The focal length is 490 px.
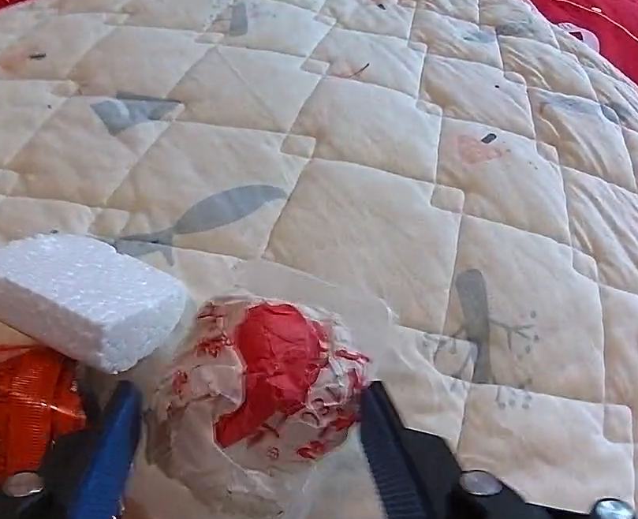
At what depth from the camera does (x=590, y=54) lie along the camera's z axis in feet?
1.145

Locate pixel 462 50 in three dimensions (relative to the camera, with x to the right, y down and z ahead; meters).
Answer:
(0.111, -0.153, 0.327)

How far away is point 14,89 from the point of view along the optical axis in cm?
25.3

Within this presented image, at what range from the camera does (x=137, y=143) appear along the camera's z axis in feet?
0.757

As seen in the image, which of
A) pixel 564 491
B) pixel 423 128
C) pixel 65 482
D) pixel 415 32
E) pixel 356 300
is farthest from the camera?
pixel 415 32

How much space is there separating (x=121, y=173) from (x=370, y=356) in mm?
145

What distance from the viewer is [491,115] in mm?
275

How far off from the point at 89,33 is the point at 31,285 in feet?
0.813

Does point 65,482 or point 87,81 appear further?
point 87,81

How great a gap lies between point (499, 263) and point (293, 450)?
13.6 cm

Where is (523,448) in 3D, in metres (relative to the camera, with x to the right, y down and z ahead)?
(0.075, 0.066, 0.153)

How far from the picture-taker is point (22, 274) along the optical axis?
0.417ft

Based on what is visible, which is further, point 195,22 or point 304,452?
point 195,22

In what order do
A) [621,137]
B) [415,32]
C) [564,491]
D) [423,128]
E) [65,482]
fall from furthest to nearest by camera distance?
1. [415,32]
2. [621,137]
3. [423,128]
4. [564,491]
5. [65,482]

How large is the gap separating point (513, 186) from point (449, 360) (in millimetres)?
109

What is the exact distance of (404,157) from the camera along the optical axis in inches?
9.43

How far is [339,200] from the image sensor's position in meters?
0.215

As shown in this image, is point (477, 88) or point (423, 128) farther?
point (477, 88)

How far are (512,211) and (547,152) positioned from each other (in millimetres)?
66

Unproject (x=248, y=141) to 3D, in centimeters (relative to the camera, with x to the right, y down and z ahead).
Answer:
(-3.4, -5.9, 23.5)

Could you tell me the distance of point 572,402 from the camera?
166 mm

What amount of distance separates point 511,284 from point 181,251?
0.458 feet

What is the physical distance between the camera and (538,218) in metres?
0.224
